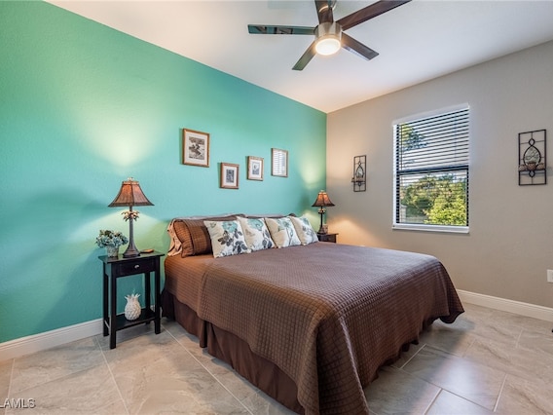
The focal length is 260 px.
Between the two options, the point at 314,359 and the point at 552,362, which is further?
the point at 552,362

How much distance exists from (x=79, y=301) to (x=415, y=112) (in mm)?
4184

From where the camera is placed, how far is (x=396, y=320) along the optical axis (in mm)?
1672

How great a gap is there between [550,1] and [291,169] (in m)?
2.91

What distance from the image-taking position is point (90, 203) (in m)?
2.30

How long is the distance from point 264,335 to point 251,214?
207 centimetres

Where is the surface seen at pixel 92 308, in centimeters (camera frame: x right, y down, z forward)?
(-160, 87, 231)

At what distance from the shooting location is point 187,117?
287cm

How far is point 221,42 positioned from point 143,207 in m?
1.77

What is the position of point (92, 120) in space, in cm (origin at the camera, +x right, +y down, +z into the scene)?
(-159, -75, 229)

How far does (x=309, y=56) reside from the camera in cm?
222

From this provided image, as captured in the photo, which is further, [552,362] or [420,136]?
[420,136]

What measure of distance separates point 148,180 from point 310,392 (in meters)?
2.28

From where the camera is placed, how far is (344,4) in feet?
6.80

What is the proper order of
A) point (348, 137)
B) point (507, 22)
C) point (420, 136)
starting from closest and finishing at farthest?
1. point (507, 22)
2. point (420, 136)
3. point (348, 137)

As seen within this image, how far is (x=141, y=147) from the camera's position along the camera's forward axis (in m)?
2.57

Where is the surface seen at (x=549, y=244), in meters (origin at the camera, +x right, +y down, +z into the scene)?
(2.62, 0.35, 2.50)

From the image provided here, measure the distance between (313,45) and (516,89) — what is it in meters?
2.26

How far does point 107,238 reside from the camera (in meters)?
2.16

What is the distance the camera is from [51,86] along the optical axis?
6.94ft

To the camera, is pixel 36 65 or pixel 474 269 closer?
pixel 36 65

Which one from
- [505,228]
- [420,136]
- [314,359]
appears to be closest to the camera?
[314,359]

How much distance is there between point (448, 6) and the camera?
2.07 meters
